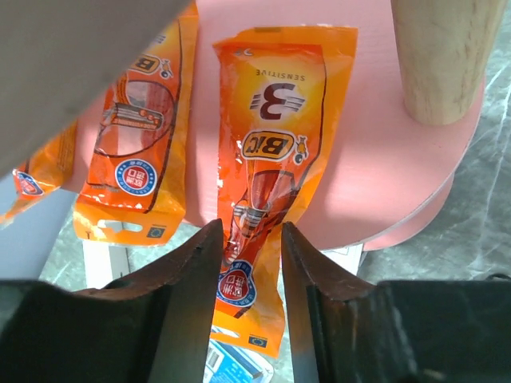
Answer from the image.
How far in front of the tool tip does the orange snack packet near (284, 76) sit along the approach axis, ignoring sideways offset?

Around 6.1 cm forward.

can u tell if the wooden post near (444, 36) is left or right of gripper

Right for the wooden post near (444, 36).

Is the pink board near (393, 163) located at the right of the gripper, in this picture? Yes or no?

yes

Robot, how far forward along the approach axis is the wooden post near (444, 36) from your fingertips?

That'd be 1.1 cm.

Still short of the pink board after the jaws advance 6 cm straight ahead? Yes or no?

no

